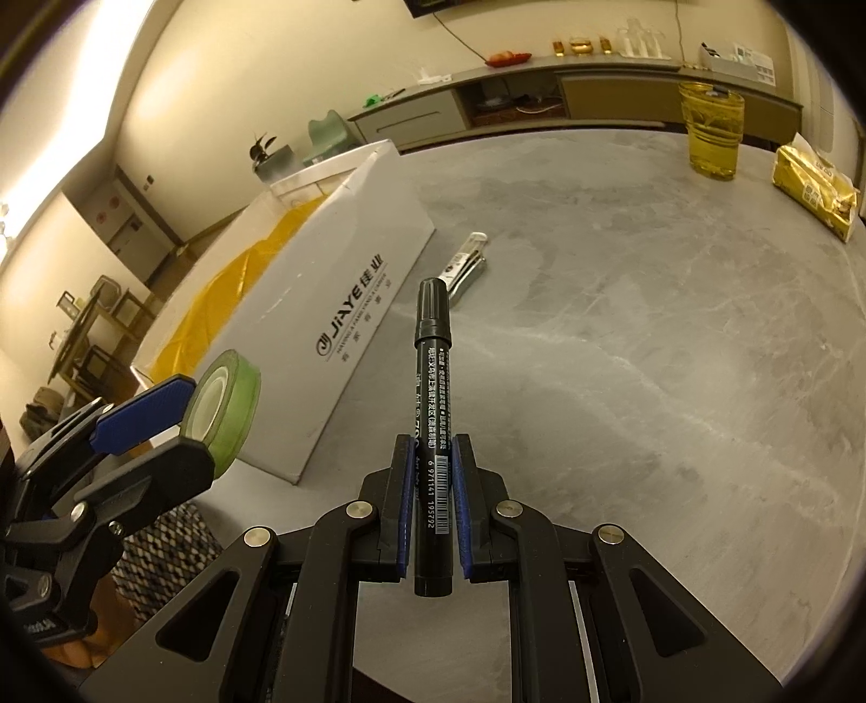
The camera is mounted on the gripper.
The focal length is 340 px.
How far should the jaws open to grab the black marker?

1.4 cm

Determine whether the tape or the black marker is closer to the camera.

the tape

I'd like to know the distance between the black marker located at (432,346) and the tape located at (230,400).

8.0 cm

